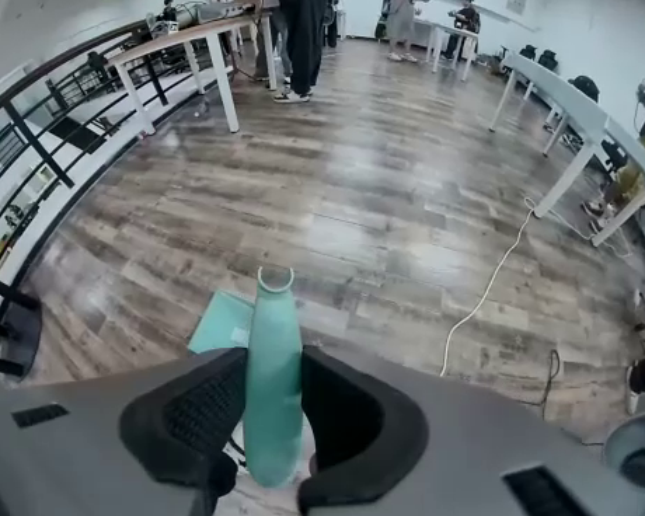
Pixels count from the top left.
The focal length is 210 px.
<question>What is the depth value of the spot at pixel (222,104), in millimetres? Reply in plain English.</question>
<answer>The spot at pixel (222,104) is at a depth of 1563 mm.</answer>
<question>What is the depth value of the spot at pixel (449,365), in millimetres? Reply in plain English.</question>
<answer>The spot at pixel (449,365) is at a depth of 700 mm.</answer>
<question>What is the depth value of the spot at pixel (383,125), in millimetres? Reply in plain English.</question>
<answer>The spot at pixel (383,125) is at a depth of 1423 mm.</answer>
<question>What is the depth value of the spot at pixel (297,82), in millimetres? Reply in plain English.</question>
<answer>The spot at pixel (297,82) is at a depth of 1401 mm.</answer>
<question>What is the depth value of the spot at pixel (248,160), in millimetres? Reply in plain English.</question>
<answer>The spot at pixel (248,160) is at a depth of 1136 mm.</answer>
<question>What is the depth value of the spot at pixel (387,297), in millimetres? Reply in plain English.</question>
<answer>The spot at pixel (387,297) is at a depth of 802 mm.</answer>
